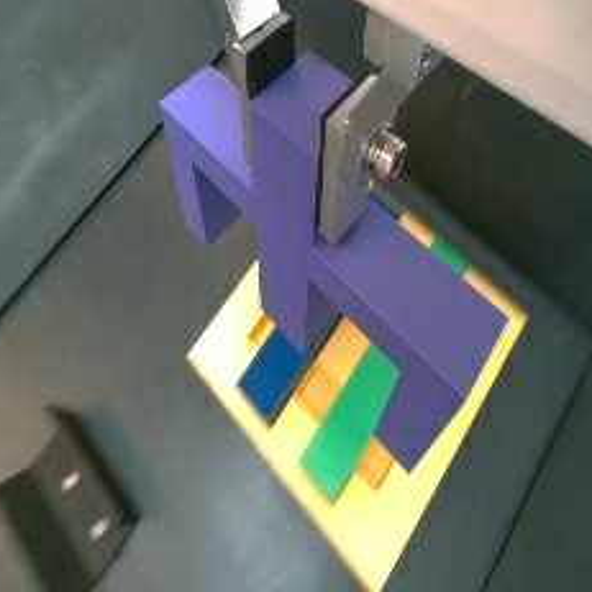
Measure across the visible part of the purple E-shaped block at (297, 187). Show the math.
True size ≈ 15.5 cm
Endpoints: (198, 76), (473, 383)
Size in the image = √((473 − 198)² + (383 − 76)²) = 412 px
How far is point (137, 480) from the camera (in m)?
0.42
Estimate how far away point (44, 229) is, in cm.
49.6
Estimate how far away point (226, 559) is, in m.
0.39
